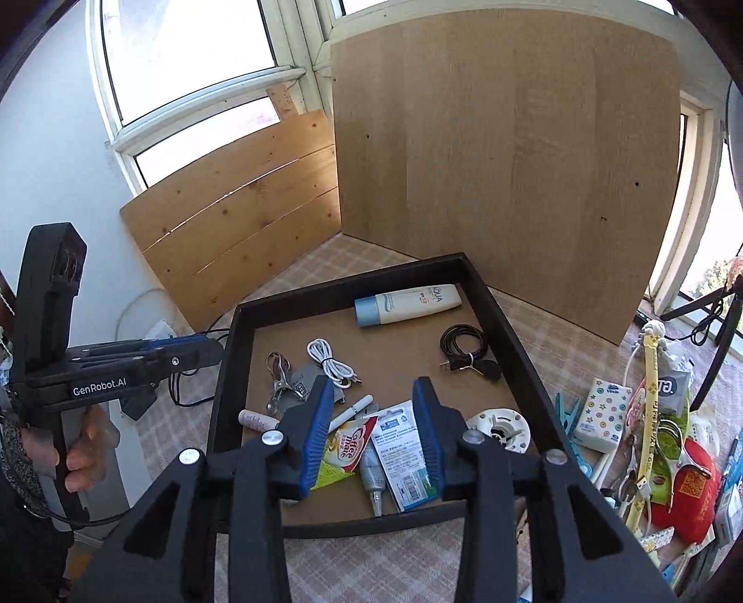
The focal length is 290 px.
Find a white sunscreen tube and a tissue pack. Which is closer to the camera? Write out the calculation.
White sunscreen tube: pixel (409, 304), depth ~ 36.8 cm
Tissue pack: pixel (603, 412), depth ~ 20.3 cm
Compare the depths: 20.3 < 36.8
Closer: tissue pack
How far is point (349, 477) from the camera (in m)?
0.25
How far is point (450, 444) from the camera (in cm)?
7.7
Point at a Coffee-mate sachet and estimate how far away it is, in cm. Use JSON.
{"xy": [346, 447], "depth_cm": 25.7}
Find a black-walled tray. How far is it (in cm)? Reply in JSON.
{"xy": [497, 319], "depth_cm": 30.5}
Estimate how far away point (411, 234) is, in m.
0.46
